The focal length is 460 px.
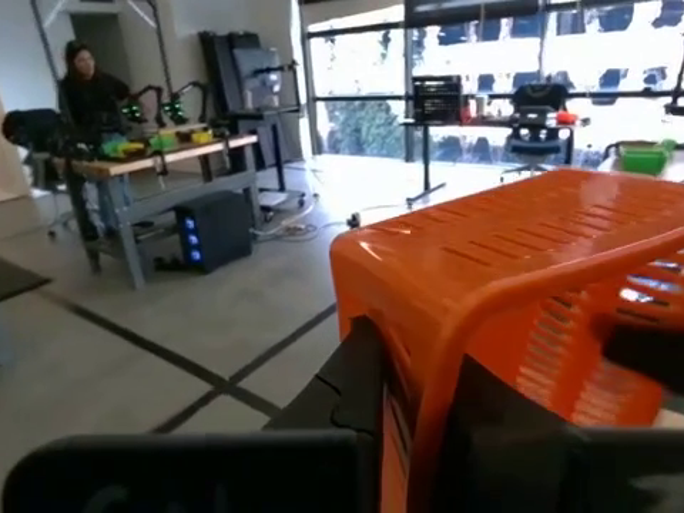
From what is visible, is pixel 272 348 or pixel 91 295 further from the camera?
pixel 91 295

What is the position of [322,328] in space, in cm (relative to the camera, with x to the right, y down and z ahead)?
(-10.8, 40.0, 256.5)

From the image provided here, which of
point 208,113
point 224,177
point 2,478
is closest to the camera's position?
point 2,478

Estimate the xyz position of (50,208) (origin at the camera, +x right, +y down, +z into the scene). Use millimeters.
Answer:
(-3216, -525, 5082)

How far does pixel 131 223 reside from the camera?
314.6cm

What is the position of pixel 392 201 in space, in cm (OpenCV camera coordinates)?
(49.6, -53.8, 455.1)

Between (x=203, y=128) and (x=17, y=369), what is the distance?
2.017 m

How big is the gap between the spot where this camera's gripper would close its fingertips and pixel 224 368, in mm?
2319

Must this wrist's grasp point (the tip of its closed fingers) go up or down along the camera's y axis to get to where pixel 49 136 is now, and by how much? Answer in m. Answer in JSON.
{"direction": "up", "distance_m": 0.891}

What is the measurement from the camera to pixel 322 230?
4068mm

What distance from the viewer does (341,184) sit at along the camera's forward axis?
5.245 metres

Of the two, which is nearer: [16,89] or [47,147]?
[47,147]

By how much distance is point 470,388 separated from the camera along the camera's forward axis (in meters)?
0.071

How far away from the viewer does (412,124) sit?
4.659 meters

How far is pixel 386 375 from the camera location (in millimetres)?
91

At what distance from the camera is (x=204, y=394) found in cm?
210.4

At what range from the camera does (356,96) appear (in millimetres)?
5495

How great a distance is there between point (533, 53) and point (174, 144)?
3430 millimetres

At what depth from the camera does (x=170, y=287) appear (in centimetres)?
323.1

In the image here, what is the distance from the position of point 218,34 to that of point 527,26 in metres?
3.165

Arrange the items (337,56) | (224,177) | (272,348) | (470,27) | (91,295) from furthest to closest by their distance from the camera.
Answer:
(337,56) > (470,27) > (224,177) > (91,295) > (272,348)

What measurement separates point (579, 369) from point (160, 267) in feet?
11.978

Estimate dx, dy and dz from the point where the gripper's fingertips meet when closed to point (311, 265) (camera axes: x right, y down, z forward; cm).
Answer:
(-23.8, 4.9, 330.0)

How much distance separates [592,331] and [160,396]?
2245 millimetres

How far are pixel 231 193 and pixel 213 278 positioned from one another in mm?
681

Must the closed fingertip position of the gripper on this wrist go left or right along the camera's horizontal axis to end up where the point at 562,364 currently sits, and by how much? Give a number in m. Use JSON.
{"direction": "right", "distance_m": 0.067}

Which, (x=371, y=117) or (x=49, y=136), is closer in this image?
(x=49, y=136)
